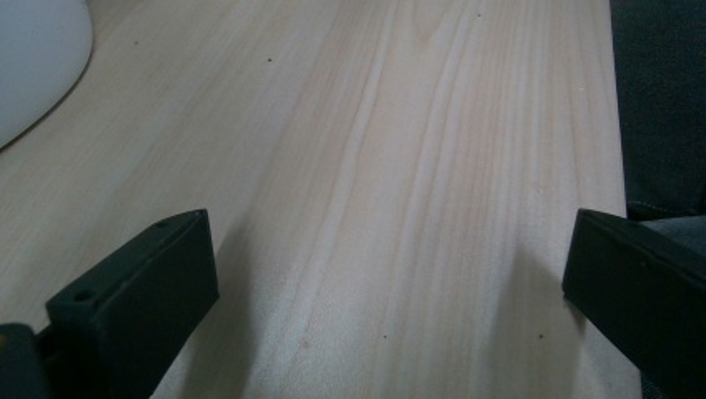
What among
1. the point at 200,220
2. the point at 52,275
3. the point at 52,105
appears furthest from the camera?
the point at 52,105

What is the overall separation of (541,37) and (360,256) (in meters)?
0.115

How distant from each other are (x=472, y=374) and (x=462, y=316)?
0.045ft

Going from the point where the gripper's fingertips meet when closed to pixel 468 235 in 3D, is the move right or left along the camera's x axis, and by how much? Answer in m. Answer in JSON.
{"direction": "right", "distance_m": 0.023}

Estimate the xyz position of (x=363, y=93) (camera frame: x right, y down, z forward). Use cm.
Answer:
(0.4, -3.7, 12.7)

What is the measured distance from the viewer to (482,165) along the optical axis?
4.48 inches

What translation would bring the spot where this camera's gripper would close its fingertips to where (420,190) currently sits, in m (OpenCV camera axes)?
(0.010, -0.009, -0.003)

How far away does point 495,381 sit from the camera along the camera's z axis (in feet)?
0.283

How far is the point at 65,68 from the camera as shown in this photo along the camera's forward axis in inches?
4.75

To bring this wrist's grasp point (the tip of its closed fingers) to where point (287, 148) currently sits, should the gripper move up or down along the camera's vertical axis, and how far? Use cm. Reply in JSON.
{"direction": "up", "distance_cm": 2.3}

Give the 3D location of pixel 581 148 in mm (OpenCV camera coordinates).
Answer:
(75, -16, 117)

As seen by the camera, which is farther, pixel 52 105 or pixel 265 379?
pixel 52 105

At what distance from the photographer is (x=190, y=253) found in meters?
0.074

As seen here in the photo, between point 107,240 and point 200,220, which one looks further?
point 107,240

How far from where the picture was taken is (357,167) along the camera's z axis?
0.113 meters

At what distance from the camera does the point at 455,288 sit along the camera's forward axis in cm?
9.6

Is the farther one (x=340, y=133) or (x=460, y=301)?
(x=340, y=133)

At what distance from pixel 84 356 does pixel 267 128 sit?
3.26 inches

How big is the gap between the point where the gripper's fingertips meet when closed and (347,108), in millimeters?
41

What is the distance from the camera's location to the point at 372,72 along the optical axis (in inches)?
5.17

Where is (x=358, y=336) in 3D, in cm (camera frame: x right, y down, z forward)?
(0.2, 3.5, 9.1)

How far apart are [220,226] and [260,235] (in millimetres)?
12

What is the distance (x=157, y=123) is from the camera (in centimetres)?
12.0

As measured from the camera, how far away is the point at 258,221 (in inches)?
4.11

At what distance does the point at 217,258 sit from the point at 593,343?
101 millimetres

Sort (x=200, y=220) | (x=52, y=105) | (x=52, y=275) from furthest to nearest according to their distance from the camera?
(x=52, y=105) → (x=52, y=275) → (x=200, y=220)

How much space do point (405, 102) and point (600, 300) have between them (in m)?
0.082
